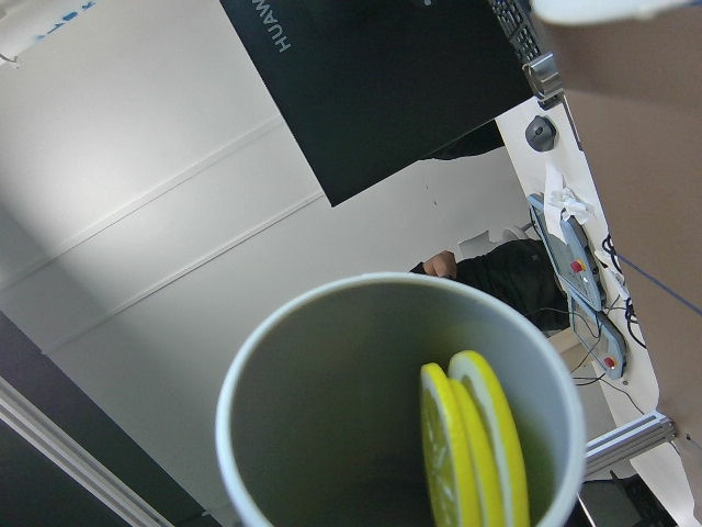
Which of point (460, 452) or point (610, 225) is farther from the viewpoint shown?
point (610, 225)

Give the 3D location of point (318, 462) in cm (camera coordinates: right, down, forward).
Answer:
(-1.0, 6.0, 15.2)

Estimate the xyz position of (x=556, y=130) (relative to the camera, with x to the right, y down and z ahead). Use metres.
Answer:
(0.416, -0.269, 1.034)

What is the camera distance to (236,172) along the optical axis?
8.714 ft

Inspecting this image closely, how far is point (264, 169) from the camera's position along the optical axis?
8.719 feet

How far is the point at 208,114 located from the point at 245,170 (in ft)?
1.064

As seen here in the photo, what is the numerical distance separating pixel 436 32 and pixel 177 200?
2.257 metres

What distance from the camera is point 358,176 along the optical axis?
28.18 inches

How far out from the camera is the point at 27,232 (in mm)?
2698

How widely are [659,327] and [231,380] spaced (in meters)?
0.850

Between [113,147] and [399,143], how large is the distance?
7.549ft

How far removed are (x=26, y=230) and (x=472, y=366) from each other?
122.86 inches

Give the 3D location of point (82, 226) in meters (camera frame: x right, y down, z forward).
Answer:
(-1.440, -0.188, 2.707)

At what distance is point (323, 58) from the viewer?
69.1cm

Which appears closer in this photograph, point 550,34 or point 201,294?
point 550,34

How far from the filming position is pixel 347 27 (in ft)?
2.245

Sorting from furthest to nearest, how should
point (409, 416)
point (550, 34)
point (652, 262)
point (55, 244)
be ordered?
point (55, 244)
point (652, 262)
point (550, 34)
point (409, 416)

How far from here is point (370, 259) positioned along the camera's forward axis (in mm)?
2880

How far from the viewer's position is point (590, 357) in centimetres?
165.6

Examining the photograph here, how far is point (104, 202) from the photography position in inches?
104.99

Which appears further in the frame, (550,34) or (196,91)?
(196,91)

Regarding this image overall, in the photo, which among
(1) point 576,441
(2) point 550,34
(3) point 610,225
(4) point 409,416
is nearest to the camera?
(1) point 576,441

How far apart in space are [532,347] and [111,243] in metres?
2.958
